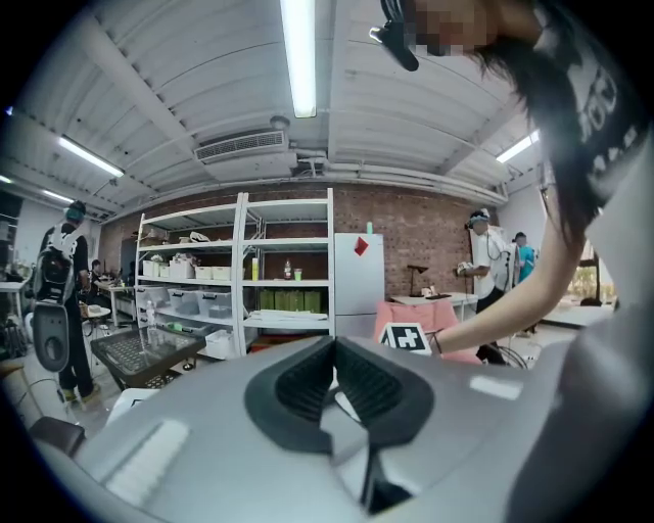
Estimate the camera's range to the spot at (402, 218).
~2.36 m.
What is the depth value of the spot at (263, 163)?
~1.85 m.
What is the distance between the camera and the spot at (306, 194)?
~2.31 m.
How far is the spot at (414, 279) from me, looking through this camera?
~2.30 m.
Could you estimate how much farther the spot at (324, 194) is from the camera than the spot at (290, 202)?
~0.72 m.
Is the spot at (319, 250) more distant from the camera than 1.7 m? (yes/no)
Yes.
